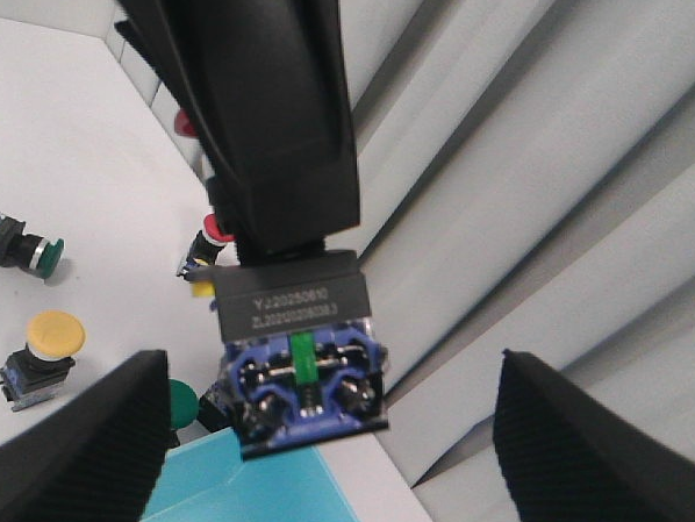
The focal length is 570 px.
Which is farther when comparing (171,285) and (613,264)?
(171,285)

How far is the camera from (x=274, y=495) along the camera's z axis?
0.45 metres

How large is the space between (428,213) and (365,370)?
43.4 cm

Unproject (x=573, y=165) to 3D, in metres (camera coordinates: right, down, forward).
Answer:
(0.171, -0.072, 0.438)

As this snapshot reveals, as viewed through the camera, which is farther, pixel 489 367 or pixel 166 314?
pixel 166 314

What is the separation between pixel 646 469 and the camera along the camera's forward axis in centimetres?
7.5

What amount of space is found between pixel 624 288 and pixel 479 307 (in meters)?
0.14

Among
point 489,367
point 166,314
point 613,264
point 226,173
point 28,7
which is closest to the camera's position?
point 226,173

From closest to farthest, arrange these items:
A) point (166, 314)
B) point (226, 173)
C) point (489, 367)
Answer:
point (226, 173), point (489, 367), point (166, 314)

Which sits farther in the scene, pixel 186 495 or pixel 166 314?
pixel 166 314

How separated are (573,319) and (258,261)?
382 mm

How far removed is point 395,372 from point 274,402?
0.48 metres

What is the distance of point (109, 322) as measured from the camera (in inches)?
20.33

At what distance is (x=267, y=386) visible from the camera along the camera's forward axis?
0.12 meters

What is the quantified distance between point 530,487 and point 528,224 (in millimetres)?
393

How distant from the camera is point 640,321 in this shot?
45.5 cm

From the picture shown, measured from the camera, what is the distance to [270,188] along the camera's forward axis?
11.4 cm

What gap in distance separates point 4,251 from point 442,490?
45.7 cm

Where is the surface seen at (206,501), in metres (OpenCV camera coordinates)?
(-0.111, 0.189, 0.454)

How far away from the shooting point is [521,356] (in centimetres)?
11.3

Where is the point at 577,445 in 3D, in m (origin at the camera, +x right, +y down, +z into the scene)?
(0.033, 0.027, 0.085)

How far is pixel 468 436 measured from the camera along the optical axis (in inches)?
21.93

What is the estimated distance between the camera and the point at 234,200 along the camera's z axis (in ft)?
0.38
